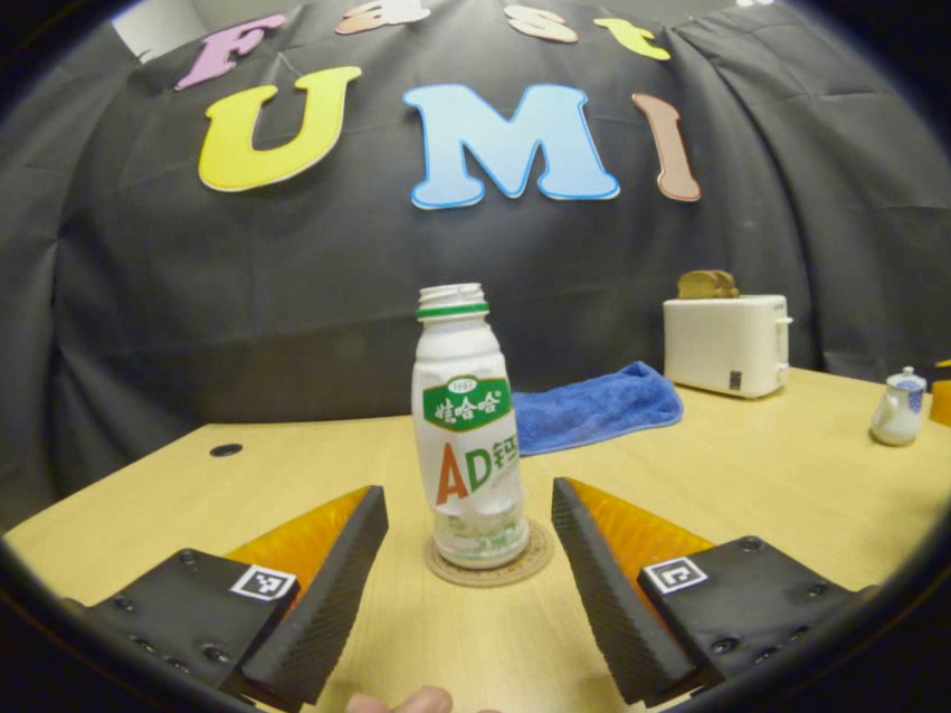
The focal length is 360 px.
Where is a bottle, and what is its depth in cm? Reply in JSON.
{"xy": [464, 420], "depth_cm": 18.5}
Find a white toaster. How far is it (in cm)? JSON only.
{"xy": [728, 333], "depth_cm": 46.0}
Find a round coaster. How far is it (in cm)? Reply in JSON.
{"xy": [529, 562], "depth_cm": 21.0}
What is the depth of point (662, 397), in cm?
47.5
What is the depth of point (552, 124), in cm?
55.8
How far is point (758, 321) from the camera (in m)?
0.408
